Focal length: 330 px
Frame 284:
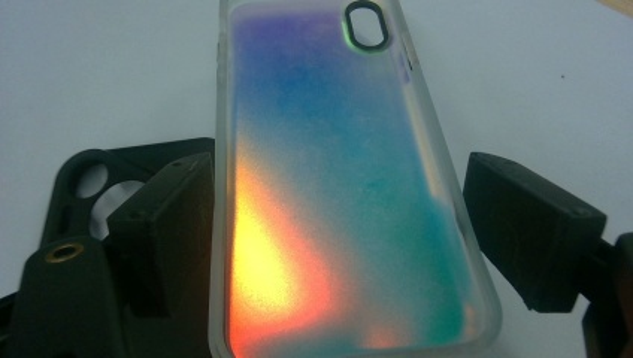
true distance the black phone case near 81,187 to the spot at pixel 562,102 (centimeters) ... 21.7
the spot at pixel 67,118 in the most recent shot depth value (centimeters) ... 16.8
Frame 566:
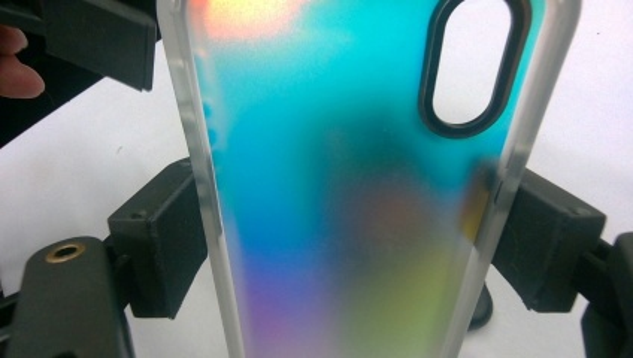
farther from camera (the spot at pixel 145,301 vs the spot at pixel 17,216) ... spot at pixel 17,216
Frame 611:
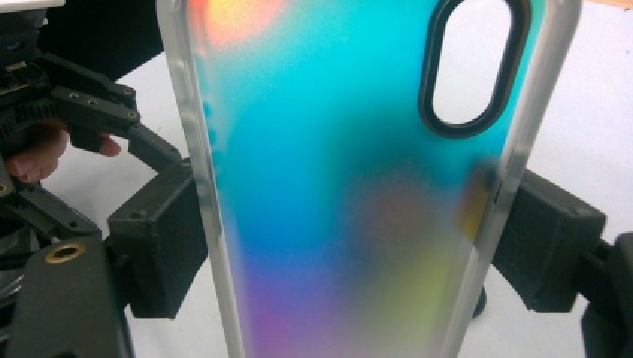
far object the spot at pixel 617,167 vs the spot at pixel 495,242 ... spot at pixel 617,167
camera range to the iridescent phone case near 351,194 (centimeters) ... 7.6
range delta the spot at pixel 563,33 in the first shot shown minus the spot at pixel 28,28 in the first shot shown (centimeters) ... -3.8
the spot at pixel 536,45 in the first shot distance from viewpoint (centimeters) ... 15.8
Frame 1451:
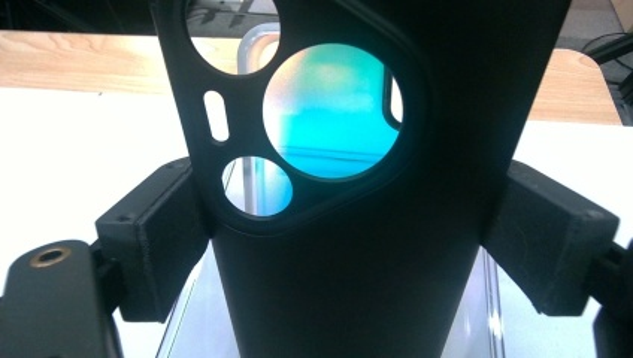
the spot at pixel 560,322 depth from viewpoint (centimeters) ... 15.3
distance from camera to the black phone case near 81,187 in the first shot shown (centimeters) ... 14.1
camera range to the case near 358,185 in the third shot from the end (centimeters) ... 7.3
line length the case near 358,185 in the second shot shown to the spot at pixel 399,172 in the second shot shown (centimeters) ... 0.9
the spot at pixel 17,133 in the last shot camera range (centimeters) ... 25.1
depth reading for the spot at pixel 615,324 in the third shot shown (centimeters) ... 6.2
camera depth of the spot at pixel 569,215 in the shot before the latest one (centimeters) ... 6.6
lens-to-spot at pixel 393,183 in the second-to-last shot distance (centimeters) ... 7.4
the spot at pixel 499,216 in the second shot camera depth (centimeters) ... 7.7
